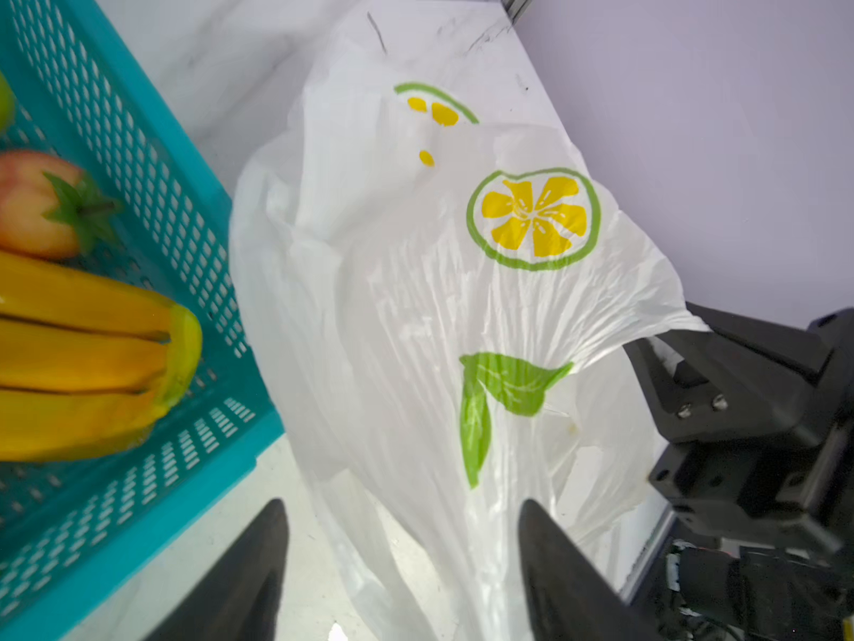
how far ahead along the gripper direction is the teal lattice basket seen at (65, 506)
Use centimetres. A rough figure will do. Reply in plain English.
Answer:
Counting only the direction the gripper points, the teal lattice basket is ahead of the jaw tips by 9 centimeters.
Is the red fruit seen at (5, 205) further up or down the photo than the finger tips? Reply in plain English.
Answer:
The red fruit seen at (5, 205) is further up in the photo.
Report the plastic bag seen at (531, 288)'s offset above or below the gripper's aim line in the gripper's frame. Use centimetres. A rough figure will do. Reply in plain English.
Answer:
The up/down move of the end effector in its own frame that lines it up with the plastic bag is 3 centimeters up.
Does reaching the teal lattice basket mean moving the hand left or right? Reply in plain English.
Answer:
The side of the gripper that the teal lattice basket is on is the left.
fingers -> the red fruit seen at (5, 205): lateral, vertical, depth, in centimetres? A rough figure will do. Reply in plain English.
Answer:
Along the gripper's own axes, the red fruit seen at (5, 205) is offset from the fingertips by 22 centimeters left, 5 centimeters up and 15 centimeters forward.
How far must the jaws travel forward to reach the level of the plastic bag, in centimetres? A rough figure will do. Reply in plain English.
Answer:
To be level with the plastic bag, the gripper must still advance 8 centimeters.
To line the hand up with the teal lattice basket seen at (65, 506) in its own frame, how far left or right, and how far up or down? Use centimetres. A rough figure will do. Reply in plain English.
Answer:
The sideways and vertical offset from the gripper's axis to the teal lattice basket seen at (65, 506) is 20 centimeters left and 10 centimeters down.
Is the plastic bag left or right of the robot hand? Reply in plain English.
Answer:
To center on the plastic bag, the arm must translate right.
